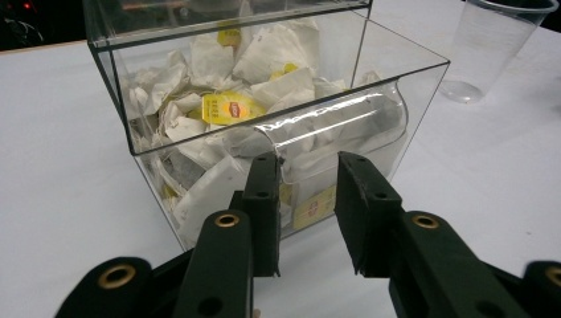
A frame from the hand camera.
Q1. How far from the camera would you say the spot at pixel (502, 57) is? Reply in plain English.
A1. Along the camera's viewing axis, the spot at pixel (502, 57) is 26.1 cm out.

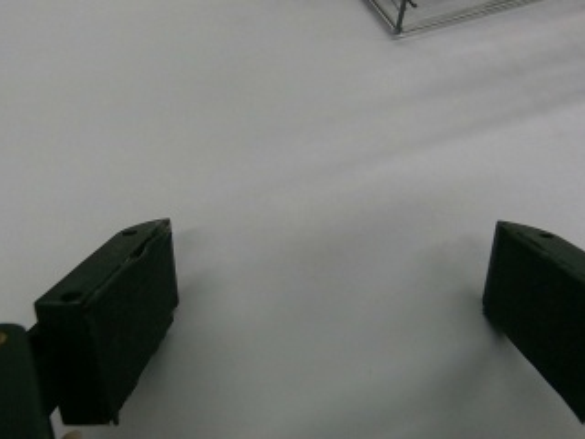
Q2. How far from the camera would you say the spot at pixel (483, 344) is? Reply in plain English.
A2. Along the camera's viewing axis, the spot at pixel (483, 344) is 9.7 cm out.

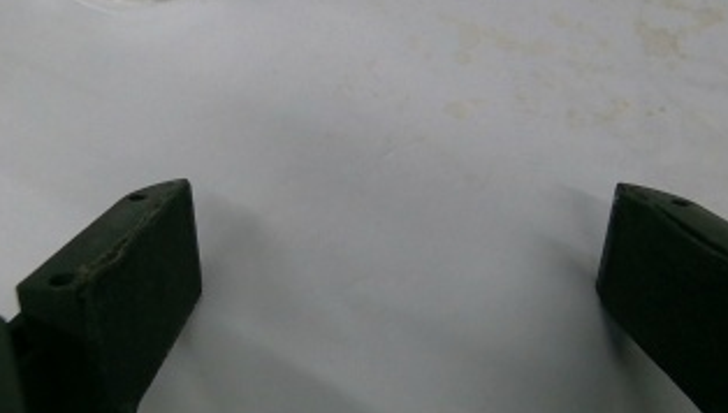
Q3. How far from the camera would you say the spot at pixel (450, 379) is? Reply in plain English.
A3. Along the camera's viewing axis, the spot at pixel (450, 379) is 9.4 cm out.

